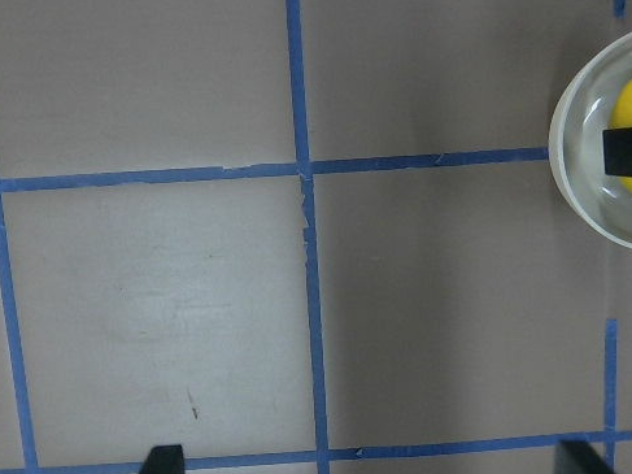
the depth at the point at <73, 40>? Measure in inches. Roughly 17.5 inches.
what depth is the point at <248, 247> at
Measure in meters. The point at <248, 247> sits about 0.472 meters away.
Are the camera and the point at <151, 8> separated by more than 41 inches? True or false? False.
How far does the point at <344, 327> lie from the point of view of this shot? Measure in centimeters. About 48.4 centimeters from the camera.
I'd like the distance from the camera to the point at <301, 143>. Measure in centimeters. That's 46.0 centimeters.
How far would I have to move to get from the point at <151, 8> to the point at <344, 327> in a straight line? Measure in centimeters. 28.4 centimeters or so.
